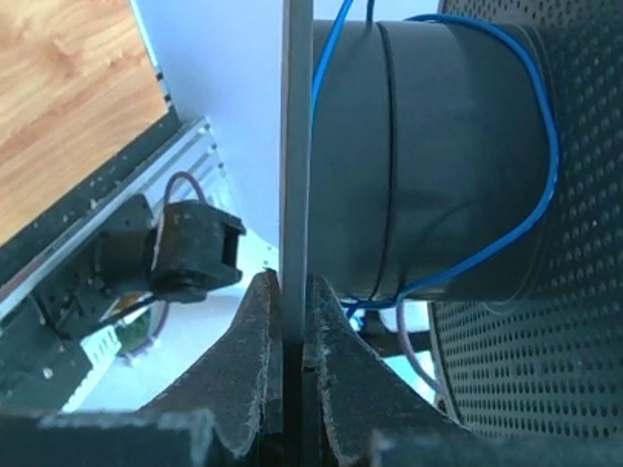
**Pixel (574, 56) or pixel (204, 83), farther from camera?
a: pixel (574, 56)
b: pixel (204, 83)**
b

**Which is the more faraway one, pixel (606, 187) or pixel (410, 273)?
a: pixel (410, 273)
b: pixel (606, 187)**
a

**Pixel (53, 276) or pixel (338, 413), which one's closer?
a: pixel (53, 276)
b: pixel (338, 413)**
b

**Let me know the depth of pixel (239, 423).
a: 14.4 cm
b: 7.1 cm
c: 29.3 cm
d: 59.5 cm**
b

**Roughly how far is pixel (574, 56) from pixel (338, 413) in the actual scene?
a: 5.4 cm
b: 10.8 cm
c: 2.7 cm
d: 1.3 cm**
b

